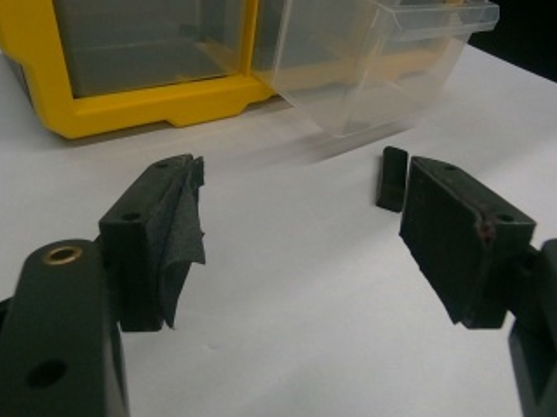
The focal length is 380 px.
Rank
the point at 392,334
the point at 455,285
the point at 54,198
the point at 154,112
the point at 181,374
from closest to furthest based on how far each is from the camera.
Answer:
1. the point at 455,285
2. the point at 181,374
3. the point at 392,334
4. the point at 54,198
5. the point at 154,112

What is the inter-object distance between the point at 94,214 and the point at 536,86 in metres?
0.52

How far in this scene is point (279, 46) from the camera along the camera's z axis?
0.24 meters

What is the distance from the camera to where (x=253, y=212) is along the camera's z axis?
21.2 cm

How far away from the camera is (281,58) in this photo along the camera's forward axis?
0.25 metres

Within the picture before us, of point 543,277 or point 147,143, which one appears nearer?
point 543,277

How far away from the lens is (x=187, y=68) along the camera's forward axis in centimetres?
25.1

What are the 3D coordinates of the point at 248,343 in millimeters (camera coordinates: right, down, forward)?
(-12, 55, 153)

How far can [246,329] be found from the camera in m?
0.16

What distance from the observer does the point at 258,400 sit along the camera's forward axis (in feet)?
0.45

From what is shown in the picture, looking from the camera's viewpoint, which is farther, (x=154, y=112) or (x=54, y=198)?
(x=154, y=112)

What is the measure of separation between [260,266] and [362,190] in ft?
0.32

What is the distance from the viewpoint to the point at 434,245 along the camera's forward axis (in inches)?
3.80

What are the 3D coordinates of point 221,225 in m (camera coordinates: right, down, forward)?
(-0.030, 0.009, 0.200)

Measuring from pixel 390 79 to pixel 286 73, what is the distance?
0.07 metres

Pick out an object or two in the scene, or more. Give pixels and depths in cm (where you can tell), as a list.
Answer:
- clear drawer (375, 59)
- black bar (390, 178): 24.5 cm

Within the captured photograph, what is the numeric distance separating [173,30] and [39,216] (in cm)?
13.3

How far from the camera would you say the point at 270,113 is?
29.7 centimetres
